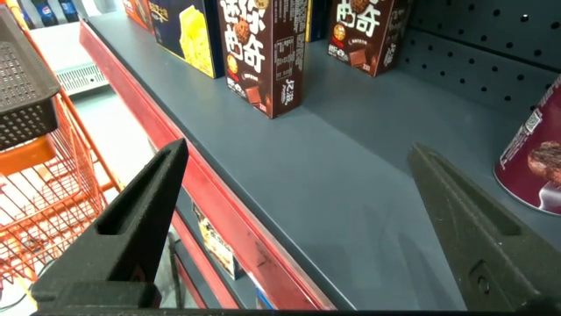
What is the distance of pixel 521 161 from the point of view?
239 millimetres

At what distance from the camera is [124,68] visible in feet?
1.337

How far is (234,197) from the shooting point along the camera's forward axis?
26.5 cm

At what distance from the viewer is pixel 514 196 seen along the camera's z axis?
0.246m

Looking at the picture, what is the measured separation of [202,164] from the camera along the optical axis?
295mm

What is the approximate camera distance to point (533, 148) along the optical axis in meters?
0.228

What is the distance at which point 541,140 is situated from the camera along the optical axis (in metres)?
0.221

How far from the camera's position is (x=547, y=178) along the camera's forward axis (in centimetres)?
22.2

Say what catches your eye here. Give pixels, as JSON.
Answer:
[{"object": "grey shelf", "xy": [351, 175]}]
